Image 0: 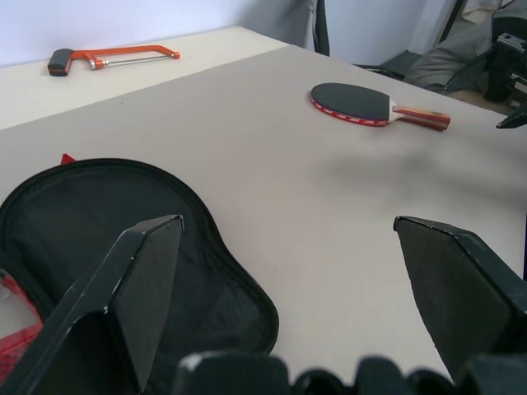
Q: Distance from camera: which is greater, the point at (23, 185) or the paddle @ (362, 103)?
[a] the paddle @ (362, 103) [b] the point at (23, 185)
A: [a]
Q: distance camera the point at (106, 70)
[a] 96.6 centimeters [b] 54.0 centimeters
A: [b]
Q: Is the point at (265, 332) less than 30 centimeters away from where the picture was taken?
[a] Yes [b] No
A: [a]
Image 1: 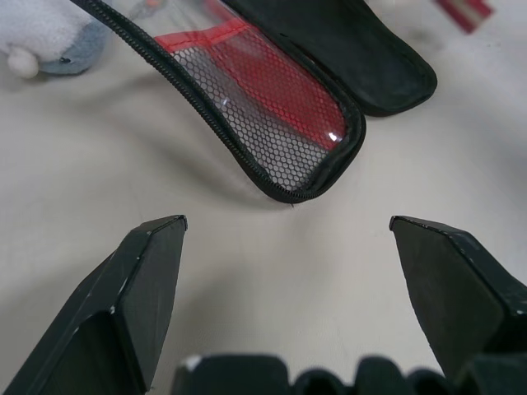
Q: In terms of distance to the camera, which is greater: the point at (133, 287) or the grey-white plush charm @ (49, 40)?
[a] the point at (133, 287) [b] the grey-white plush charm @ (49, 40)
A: [b]
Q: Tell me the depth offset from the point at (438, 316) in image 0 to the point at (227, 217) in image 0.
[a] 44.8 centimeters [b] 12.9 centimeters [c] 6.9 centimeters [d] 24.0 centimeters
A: [d]
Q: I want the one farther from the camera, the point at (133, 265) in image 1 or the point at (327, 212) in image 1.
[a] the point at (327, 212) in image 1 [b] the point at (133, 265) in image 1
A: [a]
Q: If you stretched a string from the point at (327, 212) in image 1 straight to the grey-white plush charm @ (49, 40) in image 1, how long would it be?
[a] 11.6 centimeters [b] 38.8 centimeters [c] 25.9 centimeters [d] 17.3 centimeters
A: [d]
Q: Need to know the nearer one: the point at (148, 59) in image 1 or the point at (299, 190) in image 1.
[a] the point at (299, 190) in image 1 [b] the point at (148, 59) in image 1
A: [b]
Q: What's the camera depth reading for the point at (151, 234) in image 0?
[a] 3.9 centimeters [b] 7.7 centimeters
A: [b]
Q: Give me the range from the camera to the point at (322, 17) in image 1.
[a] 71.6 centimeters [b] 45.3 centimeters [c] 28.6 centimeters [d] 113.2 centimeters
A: [c]
